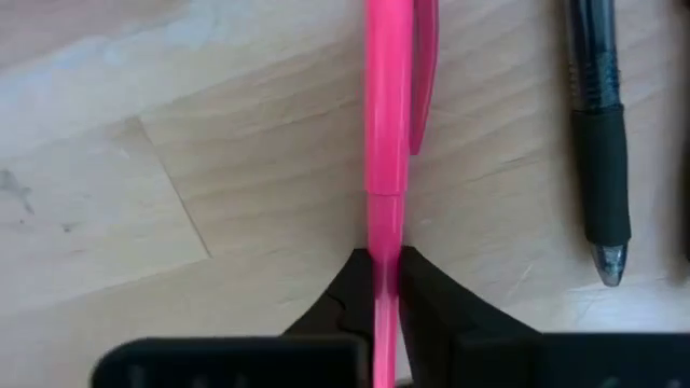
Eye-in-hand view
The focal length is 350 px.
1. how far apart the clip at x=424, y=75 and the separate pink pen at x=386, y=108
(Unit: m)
0.010 m
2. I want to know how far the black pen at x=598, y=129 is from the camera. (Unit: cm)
7.2 cm
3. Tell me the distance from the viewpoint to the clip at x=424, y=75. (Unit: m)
0.074 m
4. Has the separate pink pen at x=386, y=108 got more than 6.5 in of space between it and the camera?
nope
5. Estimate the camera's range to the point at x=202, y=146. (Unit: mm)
86 mm
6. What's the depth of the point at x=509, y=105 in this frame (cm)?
7.4 cm
